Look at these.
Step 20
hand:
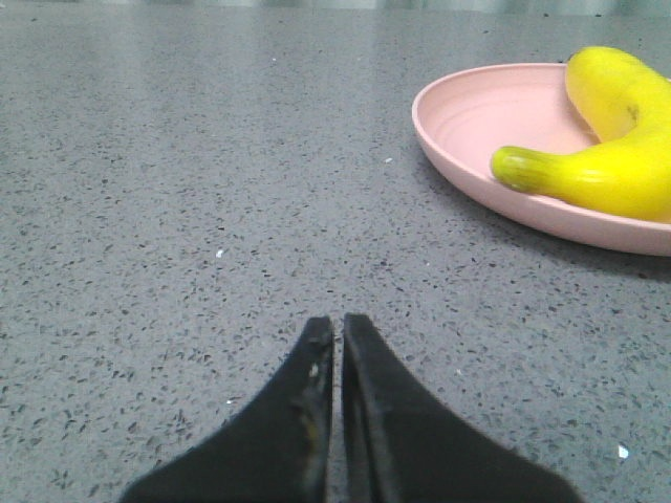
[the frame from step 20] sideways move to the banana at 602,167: right: 10 centimetres
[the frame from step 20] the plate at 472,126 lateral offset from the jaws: right: 9 centimetres
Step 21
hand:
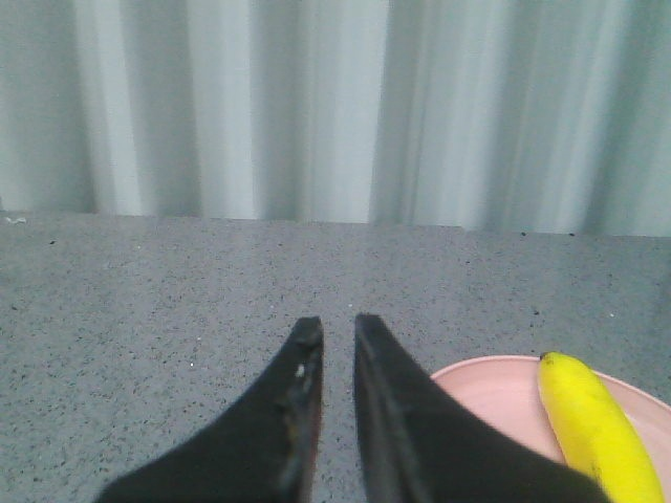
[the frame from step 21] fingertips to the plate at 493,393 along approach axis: 20 centimetres
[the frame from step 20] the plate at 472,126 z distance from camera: 31 centimetres
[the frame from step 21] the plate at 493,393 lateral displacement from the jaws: right: 11 centimetres
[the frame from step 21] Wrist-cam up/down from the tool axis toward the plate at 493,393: down
